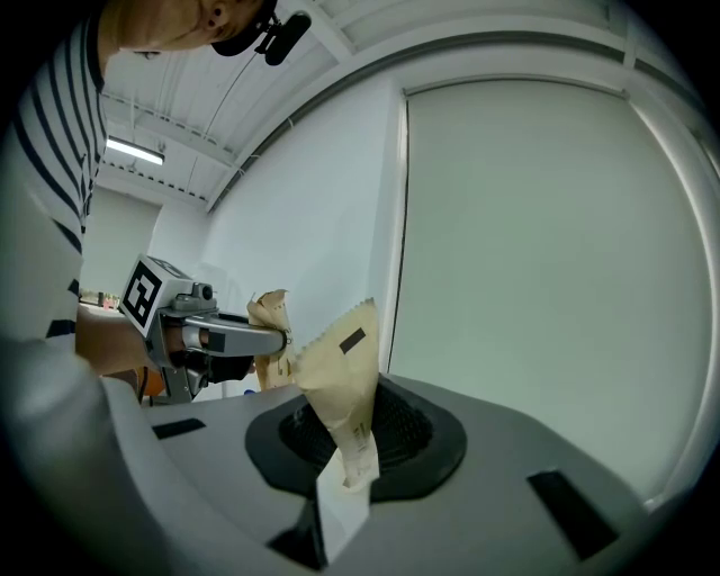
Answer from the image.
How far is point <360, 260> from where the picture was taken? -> It's roughly 44.2 cm from the lens.
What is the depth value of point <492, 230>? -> It's roughly 41.3 cm from the lens.
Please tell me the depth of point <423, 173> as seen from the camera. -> 56.4 cm from the camera.
